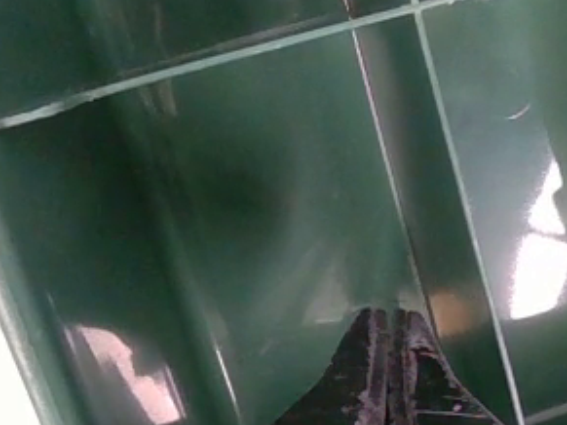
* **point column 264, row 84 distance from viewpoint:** 18.6 centimeters
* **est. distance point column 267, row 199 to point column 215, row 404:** 4.9 centimeters
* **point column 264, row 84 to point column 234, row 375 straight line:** 6.8 centimeters
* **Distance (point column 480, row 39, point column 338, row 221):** 5.2 centimeters
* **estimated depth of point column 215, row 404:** 19.6 centimeters
